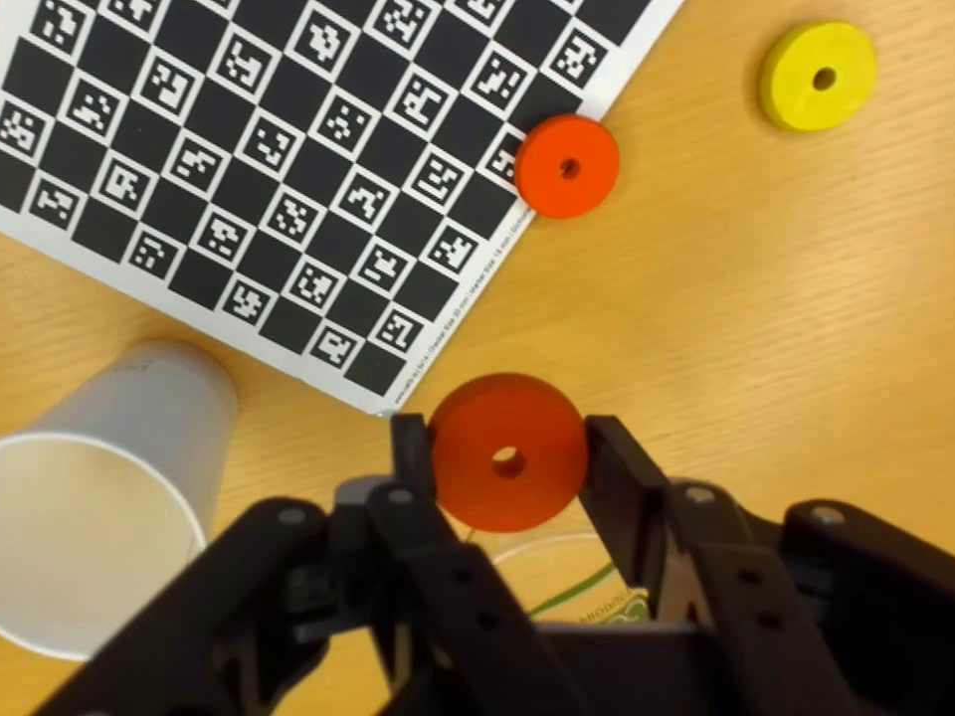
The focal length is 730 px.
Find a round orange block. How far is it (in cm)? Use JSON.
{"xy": [568, 152], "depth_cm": 25.8}
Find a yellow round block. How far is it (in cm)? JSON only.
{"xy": [821, 63], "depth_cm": 24.9}
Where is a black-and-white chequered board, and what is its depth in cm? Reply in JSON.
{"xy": [241, 152], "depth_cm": 26.7}
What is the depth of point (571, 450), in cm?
16.2
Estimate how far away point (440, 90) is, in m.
0.26
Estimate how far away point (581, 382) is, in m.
0.32
